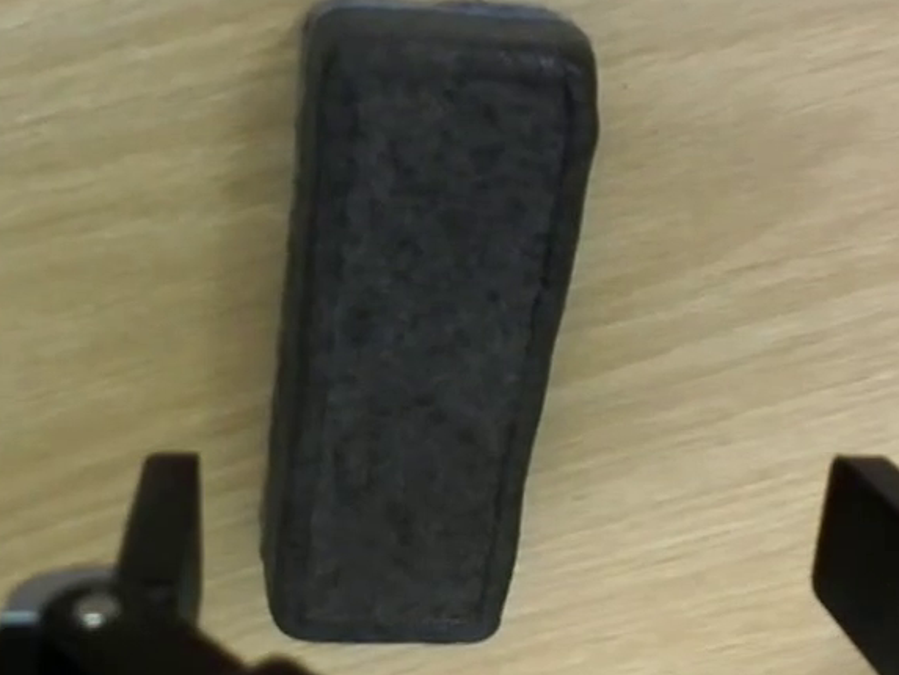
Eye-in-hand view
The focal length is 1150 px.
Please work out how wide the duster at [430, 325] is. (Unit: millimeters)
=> 52 millimeters
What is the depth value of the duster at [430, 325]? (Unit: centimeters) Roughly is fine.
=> 21 centimeters
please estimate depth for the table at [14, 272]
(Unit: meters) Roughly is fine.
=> 0.23 meters
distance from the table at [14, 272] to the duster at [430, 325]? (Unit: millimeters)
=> 82 millimeters
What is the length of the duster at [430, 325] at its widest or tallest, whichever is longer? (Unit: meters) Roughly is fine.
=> 0.13 meters
